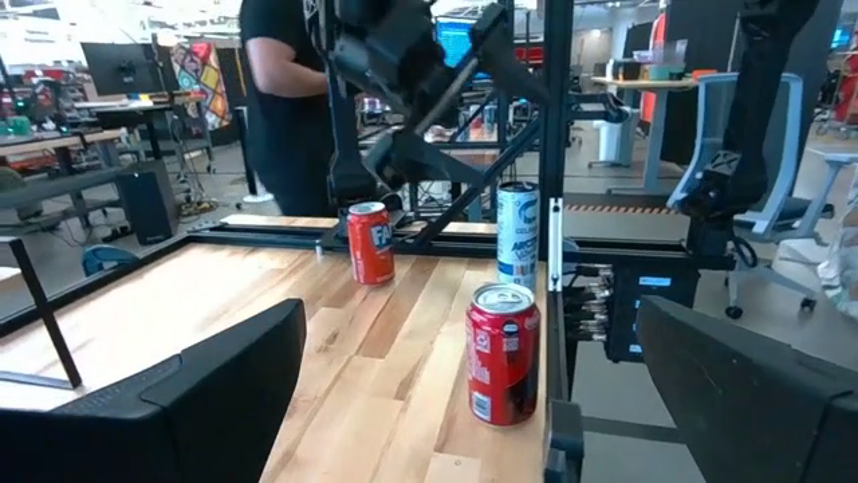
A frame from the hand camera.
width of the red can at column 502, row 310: 61 millimeters
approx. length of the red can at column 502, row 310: 131 millimeters
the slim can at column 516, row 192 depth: 585 millimeters
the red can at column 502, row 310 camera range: 365 millimeters
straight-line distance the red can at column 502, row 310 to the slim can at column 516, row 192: 260 millimeters
